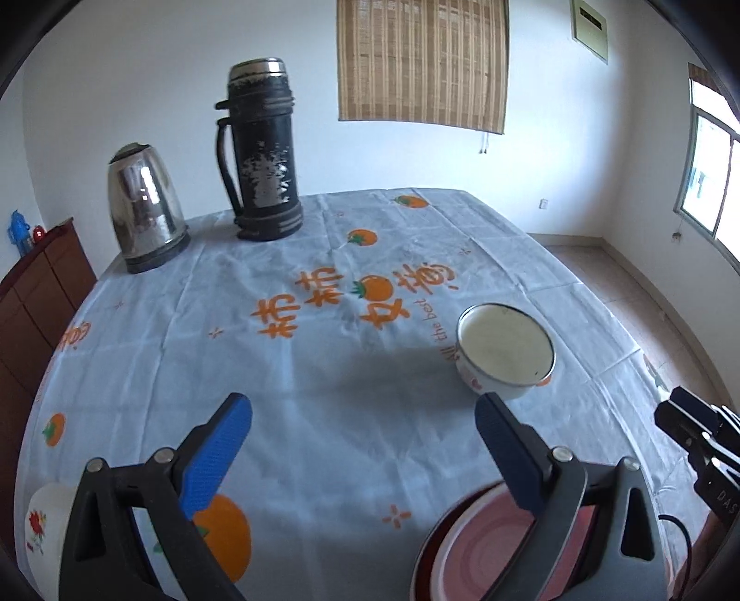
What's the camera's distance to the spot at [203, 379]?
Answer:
That's 26.4 centimeters.
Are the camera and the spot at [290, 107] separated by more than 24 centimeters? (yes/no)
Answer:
yes
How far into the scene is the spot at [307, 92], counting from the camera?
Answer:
Somewhere near 124.3 centimeters.
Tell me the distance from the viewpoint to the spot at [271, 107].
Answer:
Looks like 33.5 centimeters.
